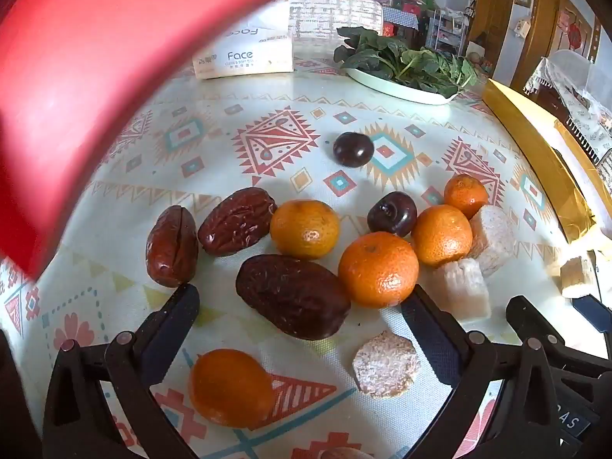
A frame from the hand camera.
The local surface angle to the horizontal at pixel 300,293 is 12°.
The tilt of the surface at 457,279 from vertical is 61°.
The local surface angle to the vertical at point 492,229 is 87°.
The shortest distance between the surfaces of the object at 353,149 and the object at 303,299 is 3 inches.
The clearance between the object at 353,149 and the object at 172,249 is 4 inches.
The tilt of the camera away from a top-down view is 33°.
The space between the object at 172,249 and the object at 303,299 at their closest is 1 inch.
